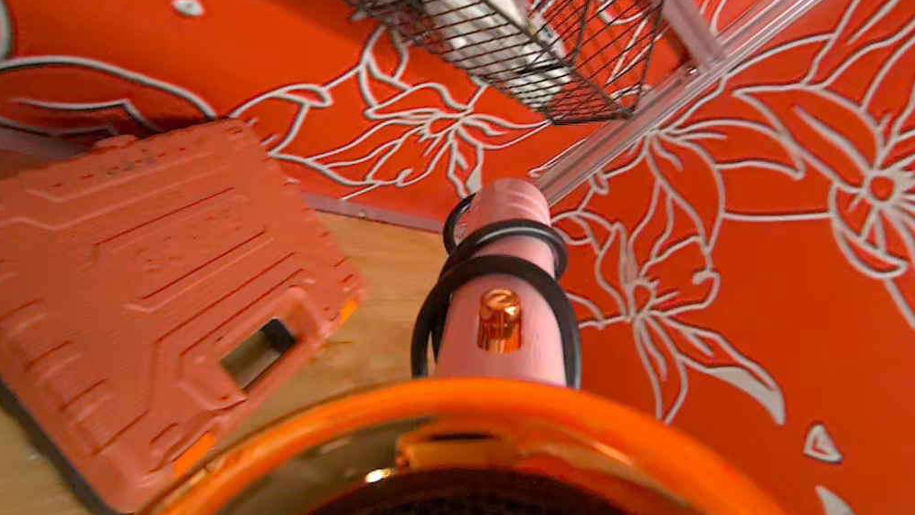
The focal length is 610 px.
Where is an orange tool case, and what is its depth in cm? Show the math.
Location: (136, 281)
Endpoints: (45, 167), (244, 411)
Apparent size = √((244 − 45)² + (411 − 167)²) = 315 px
Real size ≈ 18.1 cm
Depth = focal length × real size ÷ apparent size = 610 × 18.1 ÷ 315 = 35.1 cm
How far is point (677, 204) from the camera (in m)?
0.823
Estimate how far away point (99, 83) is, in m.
0.445
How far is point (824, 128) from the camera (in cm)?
73.1
